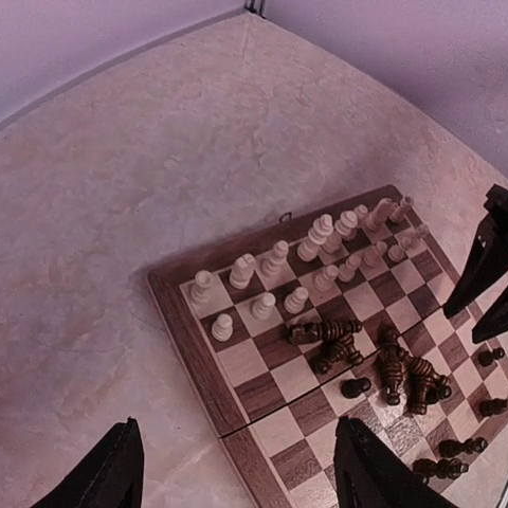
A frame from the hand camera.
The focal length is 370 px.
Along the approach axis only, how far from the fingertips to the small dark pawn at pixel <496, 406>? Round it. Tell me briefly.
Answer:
About 11 centimetres, forward only.
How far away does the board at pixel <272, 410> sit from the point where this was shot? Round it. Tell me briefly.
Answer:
Estimated at 26 centimetres.
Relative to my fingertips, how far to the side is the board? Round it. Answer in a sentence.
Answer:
That's 3 centimetres to the right.
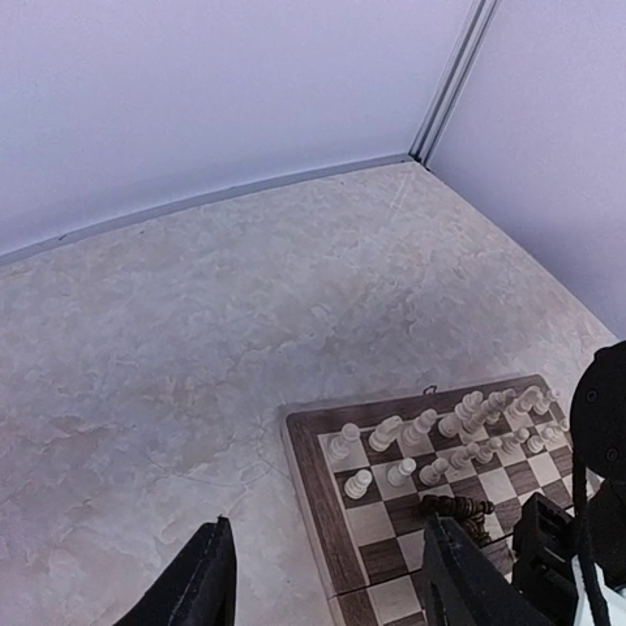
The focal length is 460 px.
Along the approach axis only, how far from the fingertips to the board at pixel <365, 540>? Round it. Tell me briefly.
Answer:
About 13 centimetres, forward only.
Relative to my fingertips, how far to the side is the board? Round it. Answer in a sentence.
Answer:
That's 3 centimetres to the right.
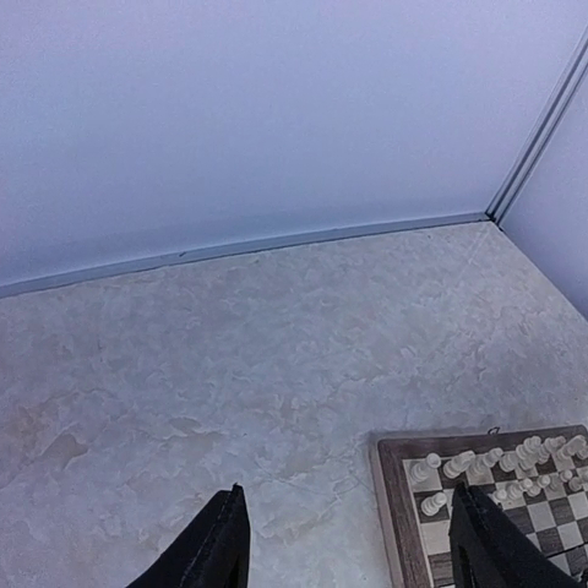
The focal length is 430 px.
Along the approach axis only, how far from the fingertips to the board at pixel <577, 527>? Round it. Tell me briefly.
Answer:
About 15 centimetres, forward only.
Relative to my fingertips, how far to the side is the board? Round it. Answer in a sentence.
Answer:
That's 24 centimetres to the right.
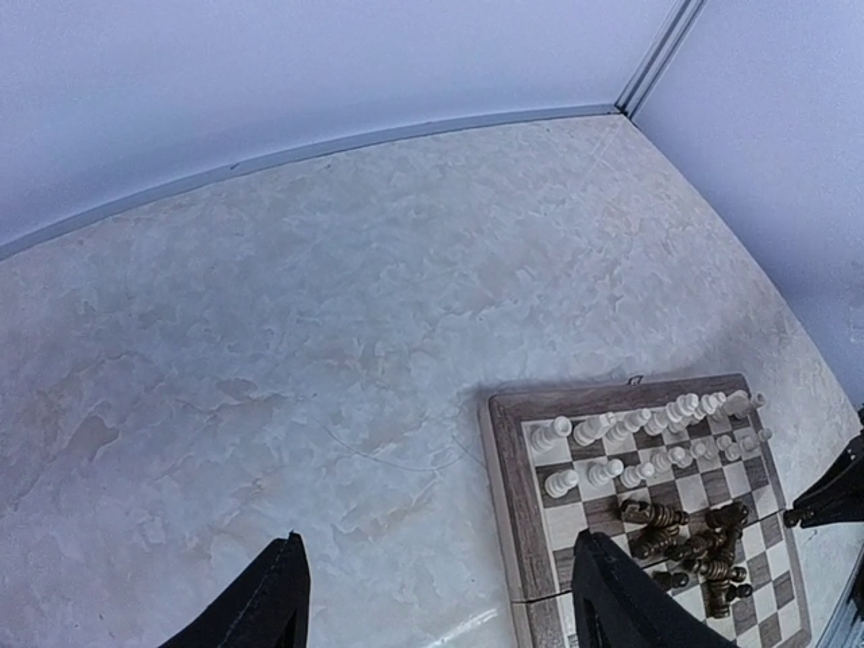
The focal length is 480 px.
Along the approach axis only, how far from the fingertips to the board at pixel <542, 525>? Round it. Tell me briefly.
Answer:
About 14 centimetres, forward only.
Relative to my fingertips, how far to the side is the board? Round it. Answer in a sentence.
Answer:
That's 7 centimetres to the right.
